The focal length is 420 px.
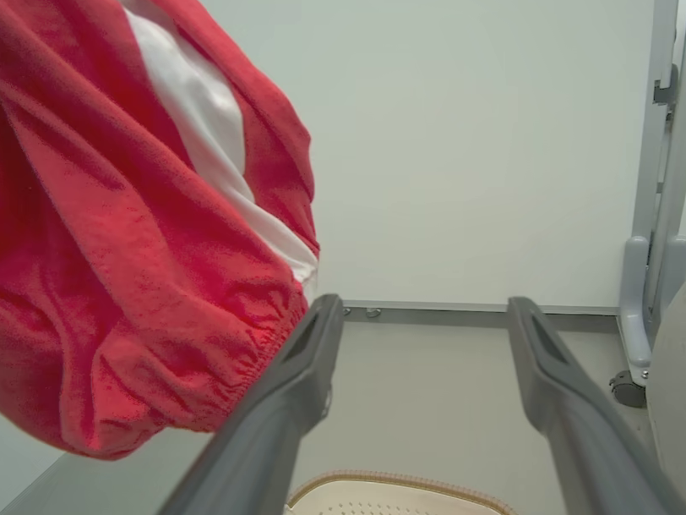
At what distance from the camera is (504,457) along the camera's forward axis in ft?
2.048

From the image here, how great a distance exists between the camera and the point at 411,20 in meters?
0.690

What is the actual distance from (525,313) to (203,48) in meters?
0.149

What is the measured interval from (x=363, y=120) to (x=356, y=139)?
0.042 metres

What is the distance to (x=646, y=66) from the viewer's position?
1.894 ft

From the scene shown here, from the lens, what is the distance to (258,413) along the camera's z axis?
77 mm

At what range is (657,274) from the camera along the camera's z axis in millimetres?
687

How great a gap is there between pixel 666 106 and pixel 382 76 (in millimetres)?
476

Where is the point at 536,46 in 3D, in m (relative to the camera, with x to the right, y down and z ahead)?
(0.307, -0.338, 0.629)

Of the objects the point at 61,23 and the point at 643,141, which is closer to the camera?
the point at 61,23

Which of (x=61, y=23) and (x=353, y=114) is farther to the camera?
(x=353, y=114)

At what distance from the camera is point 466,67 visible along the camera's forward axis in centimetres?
68.7

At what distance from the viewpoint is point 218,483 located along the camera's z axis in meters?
0.063

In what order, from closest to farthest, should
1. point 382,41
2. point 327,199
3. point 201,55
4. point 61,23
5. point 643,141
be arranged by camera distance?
point 61,23, point 201,55, point 643,141, point 382,41, point 327,199

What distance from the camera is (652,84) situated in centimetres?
58.3

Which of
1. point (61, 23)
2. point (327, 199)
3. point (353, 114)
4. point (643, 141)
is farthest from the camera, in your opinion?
point (327, 199)

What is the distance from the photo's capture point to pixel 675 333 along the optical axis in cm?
42.6

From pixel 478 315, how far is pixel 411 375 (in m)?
0.248

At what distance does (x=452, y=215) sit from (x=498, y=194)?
99 mm

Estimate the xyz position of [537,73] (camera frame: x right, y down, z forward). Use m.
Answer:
(0.317, -0.301, 0.645)

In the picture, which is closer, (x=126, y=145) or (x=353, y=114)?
(x=126, y=145)

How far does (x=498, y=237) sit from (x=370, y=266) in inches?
11.80

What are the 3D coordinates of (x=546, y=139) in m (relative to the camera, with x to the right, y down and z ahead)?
(0.352, -0.207, 0.682)
